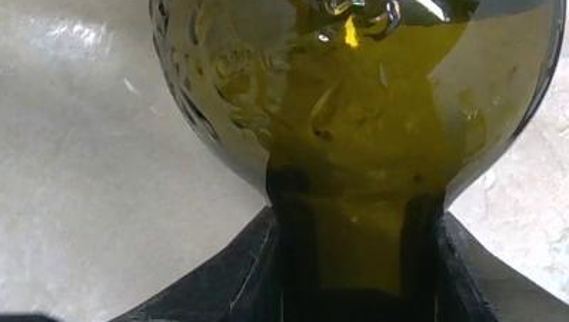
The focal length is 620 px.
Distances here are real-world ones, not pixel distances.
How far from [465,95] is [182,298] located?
53 millimetres

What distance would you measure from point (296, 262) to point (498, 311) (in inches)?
1.79

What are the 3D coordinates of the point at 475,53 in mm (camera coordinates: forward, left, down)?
(96, -31, -17)

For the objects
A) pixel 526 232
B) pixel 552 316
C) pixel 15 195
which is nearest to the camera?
pixel 552 316

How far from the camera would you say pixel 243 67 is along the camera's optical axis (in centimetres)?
10.1

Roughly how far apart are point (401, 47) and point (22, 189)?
13.2 cm

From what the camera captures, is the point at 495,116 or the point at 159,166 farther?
the point at 159,166

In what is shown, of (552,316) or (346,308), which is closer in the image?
(552,316)

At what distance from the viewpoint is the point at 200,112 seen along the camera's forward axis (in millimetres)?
112

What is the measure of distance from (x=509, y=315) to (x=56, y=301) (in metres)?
0.147

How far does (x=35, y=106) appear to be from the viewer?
7.29 inches

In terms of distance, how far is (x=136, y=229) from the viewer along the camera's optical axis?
0.190 meters

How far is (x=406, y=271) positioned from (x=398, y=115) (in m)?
0.030

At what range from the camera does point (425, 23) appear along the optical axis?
9.3cm

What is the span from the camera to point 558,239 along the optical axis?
0.211 metres

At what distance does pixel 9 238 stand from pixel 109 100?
47 mm

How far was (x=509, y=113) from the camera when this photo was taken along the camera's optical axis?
0.103 m

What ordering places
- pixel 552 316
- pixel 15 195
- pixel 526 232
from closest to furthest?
pixel 552 316 → pixel 15 195 → pixel 526 232

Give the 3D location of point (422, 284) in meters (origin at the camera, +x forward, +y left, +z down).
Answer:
(0.110, -0.025, 0.022)

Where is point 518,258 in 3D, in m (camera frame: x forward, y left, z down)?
(0.209, -0.081, 0.034)

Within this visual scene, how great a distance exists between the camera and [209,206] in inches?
7.60

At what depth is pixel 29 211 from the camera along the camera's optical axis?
0.608ft

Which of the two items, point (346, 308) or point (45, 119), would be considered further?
point (45, 119)
